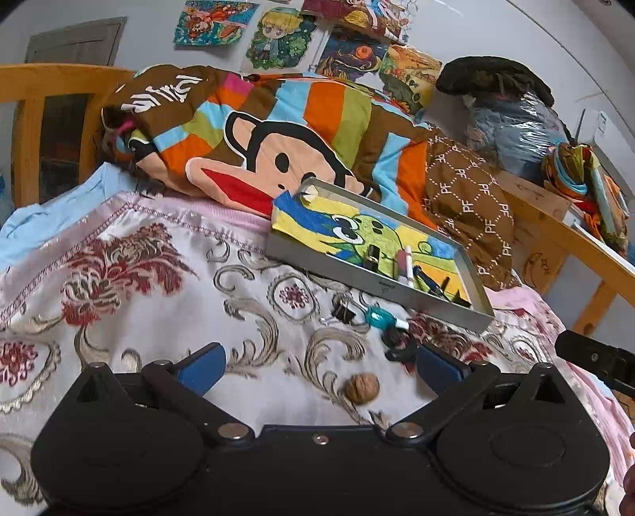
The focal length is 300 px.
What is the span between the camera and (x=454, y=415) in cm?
6.4

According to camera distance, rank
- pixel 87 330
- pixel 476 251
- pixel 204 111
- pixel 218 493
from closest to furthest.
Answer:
pixel 218 493, pixel 87 330, pixel 204 111, pixel 476 251

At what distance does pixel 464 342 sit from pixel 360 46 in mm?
1280

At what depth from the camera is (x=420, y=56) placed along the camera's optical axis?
1026 millimetres

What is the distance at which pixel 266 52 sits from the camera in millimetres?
1015

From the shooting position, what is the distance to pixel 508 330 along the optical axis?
0.434 metres

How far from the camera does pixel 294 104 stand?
62.8 centimetres

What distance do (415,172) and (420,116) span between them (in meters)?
0.701

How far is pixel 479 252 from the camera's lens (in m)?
0.633

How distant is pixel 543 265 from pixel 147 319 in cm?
86.4

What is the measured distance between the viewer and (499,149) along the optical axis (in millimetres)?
888

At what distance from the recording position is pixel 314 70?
42.21 inches

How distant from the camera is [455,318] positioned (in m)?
0.401

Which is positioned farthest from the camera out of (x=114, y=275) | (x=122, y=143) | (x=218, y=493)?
(x=122, y=143)

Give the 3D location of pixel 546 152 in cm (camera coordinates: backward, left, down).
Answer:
(-77.8, -81.4, -44.3)

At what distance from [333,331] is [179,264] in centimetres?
18.4

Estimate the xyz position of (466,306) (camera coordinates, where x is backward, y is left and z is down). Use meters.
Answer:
(-0.421, -0.224, 0.049)

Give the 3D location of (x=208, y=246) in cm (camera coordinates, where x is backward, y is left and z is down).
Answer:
(-37.0, 14.8, -3.8)

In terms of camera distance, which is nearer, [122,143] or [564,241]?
[122,143]

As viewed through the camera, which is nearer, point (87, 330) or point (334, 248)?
point (87, 330)

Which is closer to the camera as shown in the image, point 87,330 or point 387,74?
point 87,330

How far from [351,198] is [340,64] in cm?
89.2

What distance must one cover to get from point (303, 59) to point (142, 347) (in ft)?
4.266
